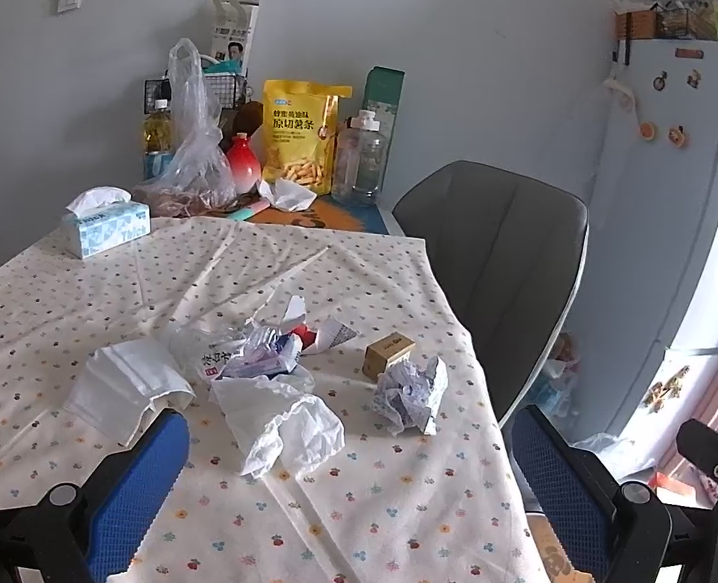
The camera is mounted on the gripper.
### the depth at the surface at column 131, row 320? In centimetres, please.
~39.2 cm

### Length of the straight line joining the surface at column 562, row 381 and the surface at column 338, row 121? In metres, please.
~0.974 m

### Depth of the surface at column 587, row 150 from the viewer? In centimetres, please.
~111.0 cm

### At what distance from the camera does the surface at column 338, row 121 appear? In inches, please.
~36.2 in

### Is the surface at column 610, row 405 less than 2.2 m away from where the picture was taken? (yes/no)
Yes

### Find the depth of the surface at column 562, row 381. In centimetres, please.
~109.0 cm

